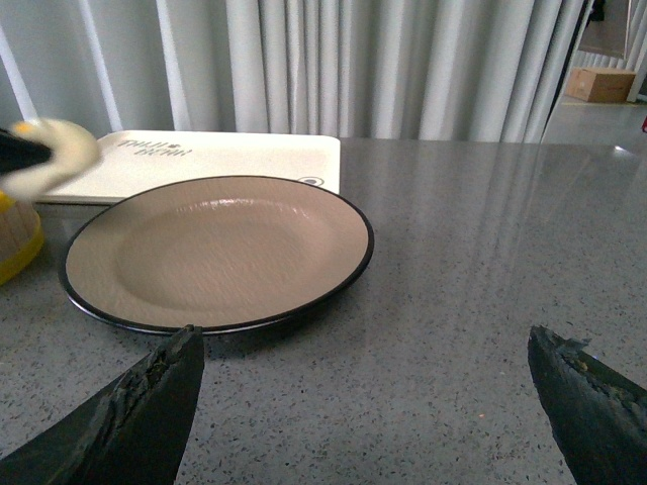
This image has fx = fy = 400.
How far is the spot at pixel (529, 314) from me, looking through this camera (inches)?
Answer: about 12.0 inches
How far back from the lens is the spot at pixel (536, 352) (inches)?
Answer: about 3.8 inches
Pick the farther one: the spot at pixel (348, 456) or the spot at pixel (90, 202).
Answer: the spot at pixel (90, 202)
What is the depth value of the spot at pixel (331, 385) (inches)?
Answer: about 9.6 inches
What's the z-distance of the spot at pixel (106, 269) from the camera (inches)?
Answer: about 10.8 inches
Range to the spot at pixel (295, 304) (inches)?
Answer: about 9.4 inches
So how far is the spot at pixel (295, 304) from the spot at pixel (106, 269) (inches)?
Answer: about 5.4 inches
